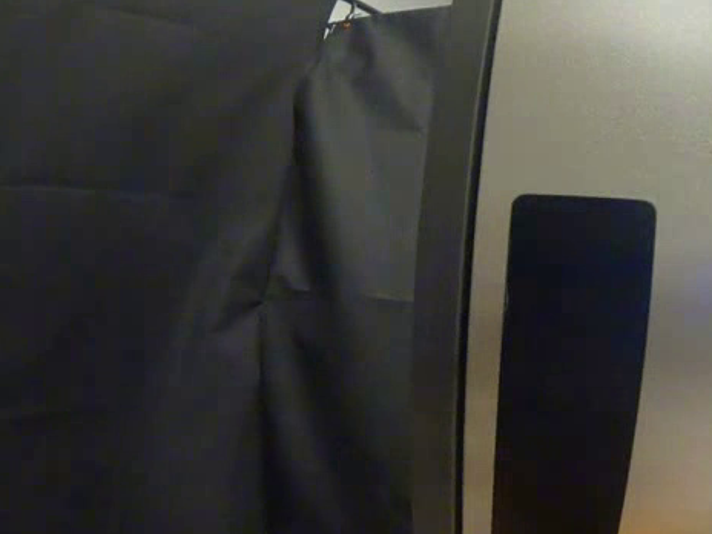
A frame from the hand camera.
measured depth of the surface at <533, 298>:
0.095 m
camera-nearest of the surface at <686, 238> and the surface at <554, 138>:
the surface at <686, 238>
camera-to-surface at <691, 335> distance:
0.112 m
